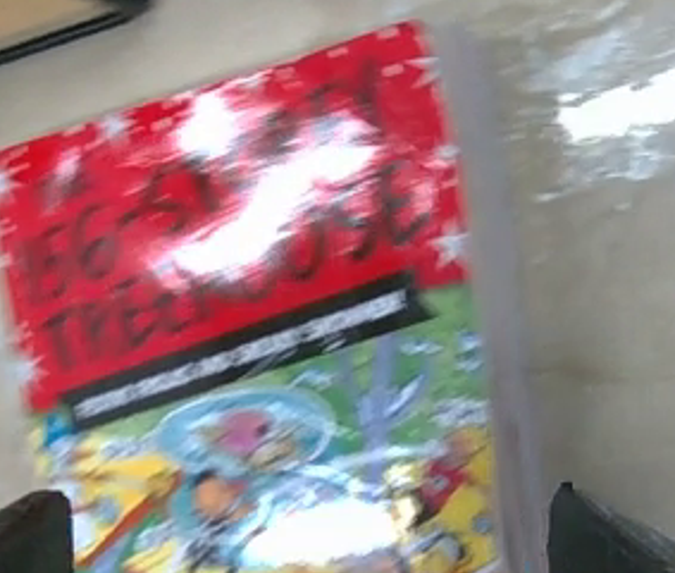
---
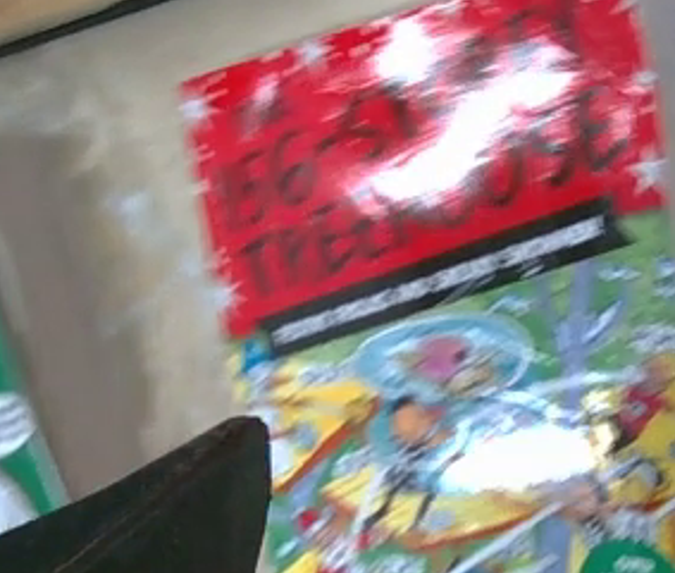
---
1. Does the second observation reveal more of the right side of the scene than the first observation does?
no
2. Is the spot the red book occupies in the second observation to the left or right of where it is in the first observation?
right
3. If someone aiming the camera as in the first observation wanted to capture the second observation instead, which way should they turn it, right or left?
left
